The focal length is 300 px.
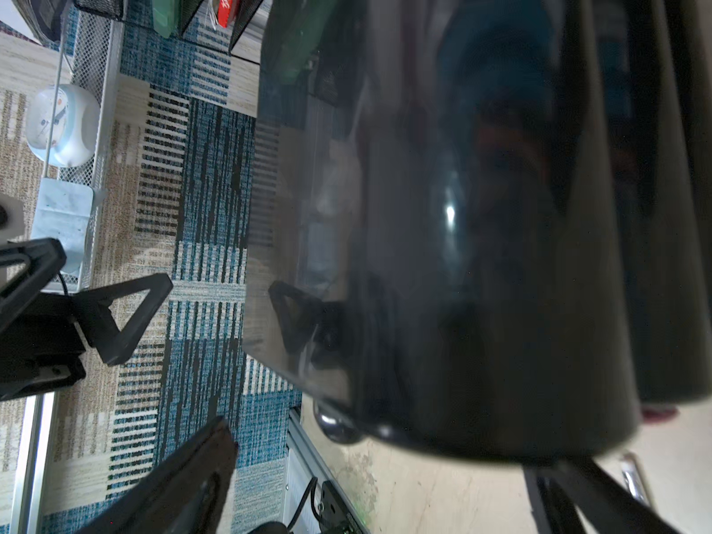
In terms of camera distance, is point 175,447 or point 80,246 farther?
point 175,447

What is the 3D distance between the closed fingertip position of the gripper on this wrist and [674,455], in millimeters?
167

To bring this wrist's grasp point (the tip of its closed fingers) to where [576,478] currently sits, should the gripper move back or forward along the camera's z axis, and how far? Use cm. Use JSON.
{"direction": "back", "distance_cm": 2.8}

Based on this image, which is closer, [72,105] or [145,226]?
[72,105]

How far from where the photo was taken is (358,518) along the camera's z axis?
1.319 ft

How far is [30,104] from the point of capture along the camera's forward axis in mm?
441

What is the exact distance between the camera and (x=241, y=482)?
65.2 centimetres

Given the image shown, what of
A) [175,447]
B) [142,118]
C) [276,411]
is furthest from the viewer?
[276,411]

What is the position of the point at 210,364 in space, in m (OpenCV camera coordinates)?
(-0.286, 0.180, 0.618)

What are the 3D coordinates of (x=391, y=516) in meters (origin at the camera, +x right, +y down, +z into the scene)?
(0.042, 0.264, 0.341)

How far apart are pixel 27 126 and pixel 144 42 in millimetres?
232

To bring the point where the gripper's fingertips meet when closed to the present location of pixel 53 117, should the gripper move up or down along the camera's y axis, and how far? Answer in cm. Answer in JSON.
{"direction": "up", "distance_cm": 23.4}

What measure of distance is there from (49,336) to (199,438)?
22.8 cm

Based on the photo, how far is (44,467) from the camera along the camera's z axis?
0.50 m

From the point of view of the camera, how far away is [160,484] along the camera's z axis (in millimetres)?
71

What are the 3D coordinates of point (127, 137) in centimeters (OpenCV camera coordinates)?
(-39.3, -20.9, 54.5)

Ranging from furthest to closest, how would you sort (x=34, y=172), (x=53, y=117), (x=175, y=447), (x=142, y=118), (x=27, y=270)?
(x=175, y=447), (x=142, y=118), (x=34, y=172), (x=53, y=117), (x=27, y=270)

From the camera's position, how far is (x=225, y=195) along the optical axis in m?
0.62

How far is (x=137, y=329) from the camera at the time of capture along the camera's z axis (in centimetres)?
26.5

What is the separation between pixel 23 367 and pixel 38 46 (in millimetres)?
545

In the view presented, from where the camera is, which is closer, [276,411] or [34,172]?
[34,172]

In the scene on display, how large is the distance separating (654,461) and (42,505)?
2.556 ft

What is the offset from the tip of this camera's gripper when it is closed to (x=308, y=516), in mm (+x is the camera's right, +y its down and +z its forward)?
(-83, 335, 411)

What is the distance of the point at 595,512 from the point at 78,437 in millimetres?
724

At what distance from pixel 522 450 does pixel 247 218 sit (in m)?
0.64

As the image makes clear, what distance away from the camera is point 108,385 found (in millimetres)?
546

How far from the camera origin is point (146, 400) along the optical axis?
573 mm
